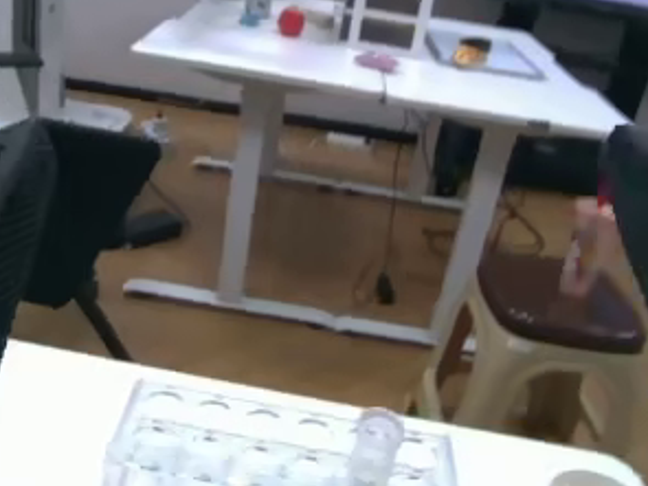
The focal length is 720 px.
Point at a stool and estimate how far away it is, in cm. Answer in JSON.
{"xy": [556, 337], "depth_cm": 127.0}
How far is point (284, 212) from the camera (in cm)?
258.3
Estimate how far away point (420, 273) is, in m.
2.320
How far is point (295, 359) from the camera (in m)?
1.827
